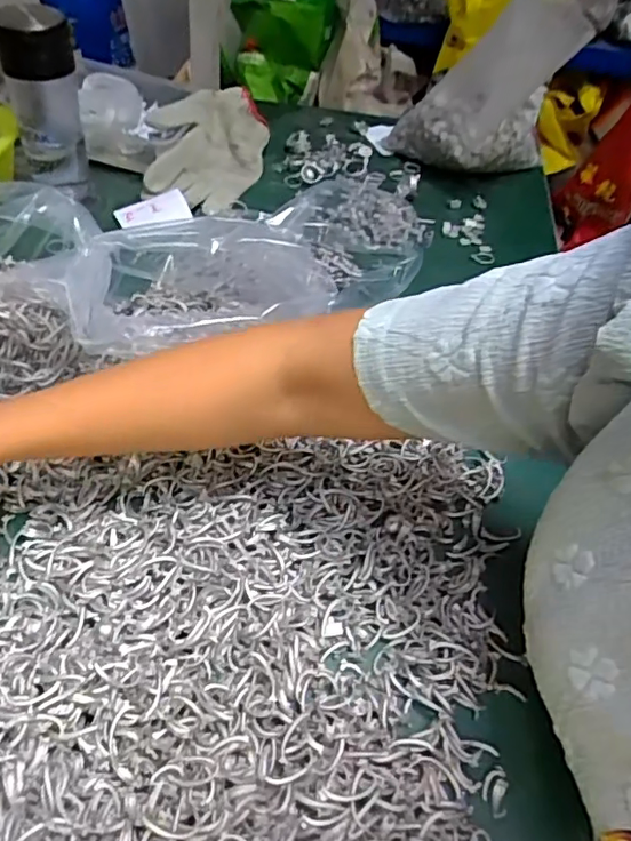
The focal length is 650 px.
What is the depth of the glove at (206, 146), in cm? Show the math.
Edge pixels: (205, 90), (206, 214)
Actual size ~ 14.6 cm
Size in the image = sqrt((206 - 205)**2 + (214 - 90)**2) = 124 px
Depth = focal length * actual size / size in the image = 650 * 14.6 / 124 = 76.5 cm
